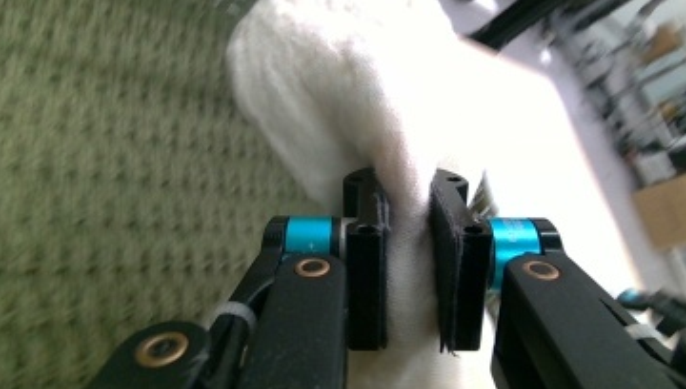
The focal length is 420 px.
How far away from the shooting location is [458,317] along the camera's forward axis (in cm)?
8.0

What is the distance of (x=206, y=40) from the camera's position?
27.9 centimetres

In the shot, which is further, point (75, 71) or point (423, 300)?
point (75, 71)

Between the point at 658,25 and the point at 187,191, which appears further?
the point at 658,25

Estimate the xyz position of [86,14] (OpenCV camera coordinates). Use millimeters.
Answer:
(-144, -101, 235)

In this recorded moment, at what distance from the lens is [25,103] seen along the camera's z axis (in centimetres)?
20.0

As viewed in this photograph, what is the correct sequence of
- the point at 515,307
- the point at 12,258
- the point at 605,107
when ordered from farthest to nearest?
the point at 605,107 > the point at 12,258 > the point at 515,307

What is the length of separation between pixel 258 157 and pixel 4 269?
137 millimetres

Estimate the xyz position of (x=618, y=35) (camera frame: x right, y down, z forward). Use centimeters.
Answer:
(251.8, -145.4, 359.9)

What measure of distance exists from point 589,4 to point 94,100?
402.6cm

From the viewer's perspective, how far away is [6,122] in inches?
7.58

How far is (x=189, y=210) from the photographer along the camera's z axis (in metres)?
0.229

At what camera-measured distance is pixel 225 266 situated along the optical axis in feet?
0.753

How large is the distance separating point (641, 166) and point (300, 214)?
3742 millimetres

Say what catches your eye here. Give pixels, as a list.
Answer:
- white cloth (378,77)

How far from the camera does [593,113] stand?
3137 mm

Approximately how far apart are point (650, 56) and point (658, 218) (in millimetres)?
1640

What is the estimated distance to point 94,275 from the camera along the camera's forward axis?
0.191m
